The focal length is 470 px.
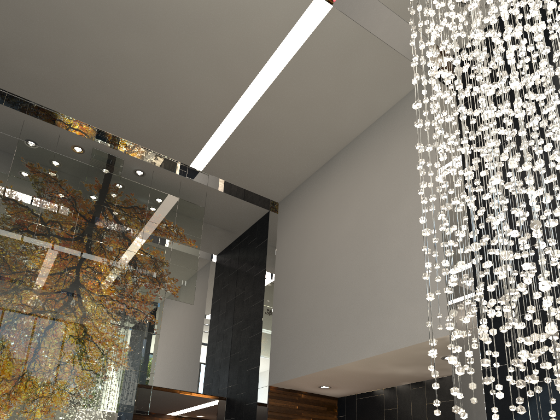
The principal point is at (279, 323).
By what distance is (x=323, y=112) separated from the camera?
237 inches

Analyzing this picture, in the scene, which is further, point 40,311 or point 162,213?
point 162,213

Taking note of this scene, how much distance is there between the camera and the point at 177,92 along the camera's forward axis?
5828 millimetres

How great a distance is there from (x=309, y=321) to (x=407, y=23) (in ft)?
11.6

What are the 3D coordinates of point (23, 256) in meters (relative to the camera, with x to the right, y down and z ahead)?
(-3.24, -0.85, 5.97)

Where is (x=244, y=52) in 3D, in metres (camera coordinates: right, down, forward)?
(-0.40, -3.01, 5.24)

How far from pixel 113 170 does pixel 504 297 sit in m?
6.23

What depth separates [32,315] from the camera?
19.2 feet

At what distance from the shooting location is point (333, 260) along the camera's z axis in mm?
6224

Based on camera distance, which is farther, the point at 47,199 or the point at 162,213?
the point at 162,213

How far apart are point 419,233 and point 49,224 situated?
471 cm

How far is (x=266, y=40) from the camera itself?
16.7ft

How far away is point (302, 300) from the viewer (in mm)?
6669

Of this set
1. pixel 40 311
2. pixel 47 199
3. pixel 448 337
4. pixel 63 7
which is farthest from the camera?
pixel 47 199

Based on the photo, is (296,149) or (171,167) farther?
(171,167)

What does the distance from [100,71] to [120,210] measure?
1847 millimetres

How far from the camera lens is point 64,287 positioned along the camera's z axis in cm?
614

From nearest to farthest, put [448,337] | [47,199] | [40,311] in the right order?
1. [448,337]
2. [40,311]
3. [47,199]

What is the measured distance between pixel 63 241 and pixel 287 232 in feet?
10.7

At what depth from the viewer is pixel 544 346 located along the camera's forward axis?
290 centimetres

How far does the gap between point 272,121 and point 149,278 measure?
2.76m

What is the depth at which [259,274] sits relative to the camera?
801 cm

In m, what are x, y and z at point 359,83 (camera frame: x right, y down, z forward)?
(0.94, -2.83, 5.58)
